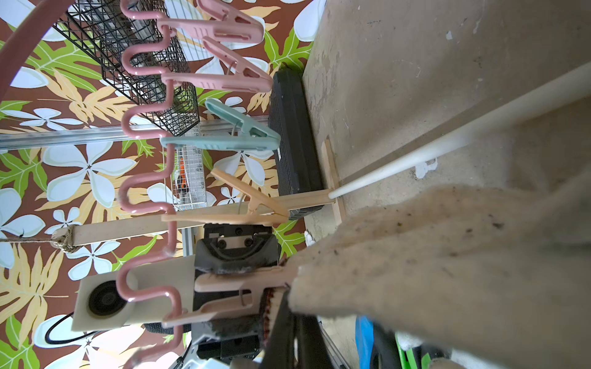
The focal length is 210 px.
pixel (513,30) camera range	0.135 m
farther target (pixel (192,43), pixel (79,215))	pixel (79,215)
pixel (422,98) observed depth	0.209 m
pixel (79,209) range from camera	0.677 m
pixel (279,172) distance to camera	0.672 m
